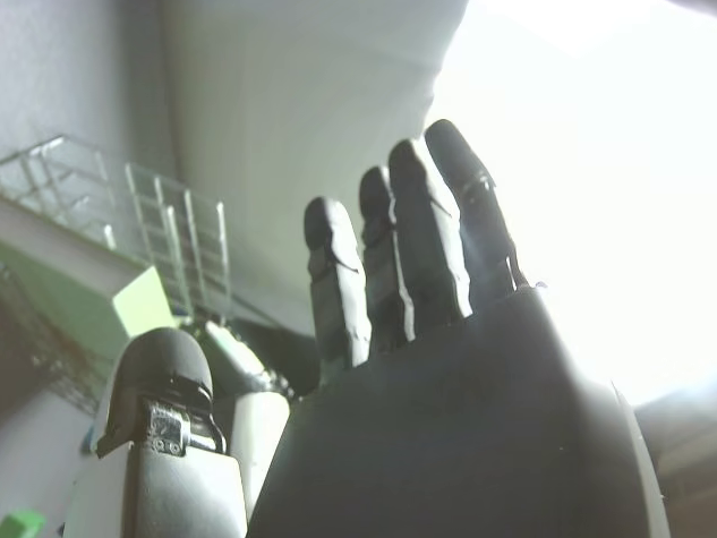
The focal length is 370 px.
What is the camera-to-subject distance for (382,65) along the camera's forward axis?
1.069 ft

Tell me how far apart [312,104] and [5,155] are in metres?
0.23

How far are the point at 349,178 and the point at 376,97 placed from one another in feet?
0.27

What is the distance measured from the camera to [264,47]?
1.105ft

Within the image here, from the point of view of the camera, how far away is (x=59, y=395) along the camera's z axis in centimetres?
38.0

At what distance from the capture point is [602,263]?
1.281 feet

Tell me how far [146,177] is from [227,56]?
138mm

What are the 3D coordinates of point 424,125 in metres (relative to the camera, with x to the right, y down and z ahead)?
(0.062, -0.134, 0.344)

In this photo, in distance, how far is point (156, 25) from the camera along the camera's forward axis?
13.00 inches

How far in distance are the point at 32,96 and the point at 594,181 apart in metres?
0.46

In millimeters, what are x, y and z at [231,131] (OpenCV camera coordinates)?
(-129, -140, 387)

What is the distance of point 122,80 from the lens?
0.32 m

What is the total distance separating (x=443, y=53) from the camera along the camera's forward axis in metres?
0.31

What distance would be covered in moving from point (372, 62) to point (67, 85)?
23.5cm

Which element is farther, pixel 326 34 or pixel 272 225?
pixel 272 225

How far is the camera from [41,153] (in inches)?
10.95

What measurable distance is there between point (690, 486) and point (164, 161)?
70.34 inches

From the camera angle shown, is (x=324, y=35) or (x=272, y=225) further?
(x=272, y=225)

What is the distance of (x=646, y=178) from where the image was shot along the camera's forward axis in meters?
0.32

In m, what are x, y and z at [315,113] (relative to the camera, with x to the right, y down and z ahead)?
(-0.041, -0.149, 0.361)
